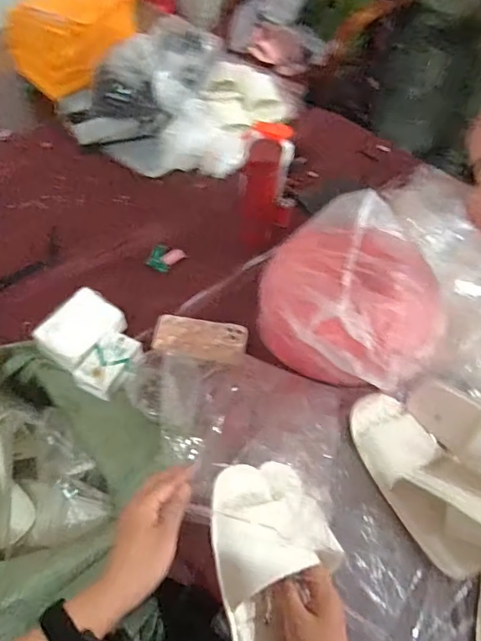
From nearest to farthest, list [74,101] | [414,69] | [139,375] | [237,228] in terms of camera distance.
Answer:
[139,375], [237,228], [74,101], [414,69]

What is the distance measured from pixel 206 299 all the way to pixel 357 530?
1.505 feet

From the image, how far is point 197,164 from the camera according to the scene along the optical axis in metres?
1.15

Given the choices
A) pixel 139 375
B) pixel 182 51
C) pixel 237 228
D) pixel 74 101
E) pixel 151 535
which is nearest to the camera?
pixel 151 535

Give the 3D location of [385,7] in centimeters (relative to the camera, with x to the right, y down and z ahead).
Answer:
(43.7, -95.4, 160.2)

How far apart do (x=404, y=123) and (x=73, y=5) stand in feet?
4.13

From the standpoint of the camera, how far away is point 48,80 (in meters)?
1.23

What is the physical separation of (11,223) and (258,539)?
2.806 feet

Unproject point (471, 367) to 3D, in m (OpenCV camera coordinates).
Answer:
(0.373, 0.078, 0.843)

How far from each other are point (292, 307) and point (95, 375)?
0.33 meters

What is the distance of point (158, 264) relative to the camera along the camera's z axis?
96.6 centimetres

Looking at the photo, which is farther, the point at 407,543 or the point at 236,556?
the point at 407,543

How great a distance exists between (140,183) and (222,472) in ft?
2.66

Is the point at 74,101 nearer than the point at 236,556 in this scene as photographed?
No

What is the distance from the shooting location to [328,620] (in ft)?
1.49

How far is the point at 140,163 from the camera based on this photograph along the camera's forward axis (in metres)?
1.18

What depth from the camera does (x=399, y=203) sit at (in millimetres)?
1079

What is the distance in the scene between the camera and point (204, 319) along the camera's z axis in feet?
3.02

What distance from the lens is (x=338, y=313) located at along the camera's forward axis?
0.69 metres

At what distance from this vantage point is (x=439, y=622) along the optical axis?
0.66 m

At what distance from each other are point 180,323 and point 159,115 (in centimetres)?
56.9

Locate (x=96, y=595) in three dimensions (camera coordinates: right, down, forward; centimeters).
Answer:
(-12.1, 23.1, 40.2)

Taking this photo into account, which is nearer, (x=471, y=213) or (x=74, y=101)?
(x=471, y=213)
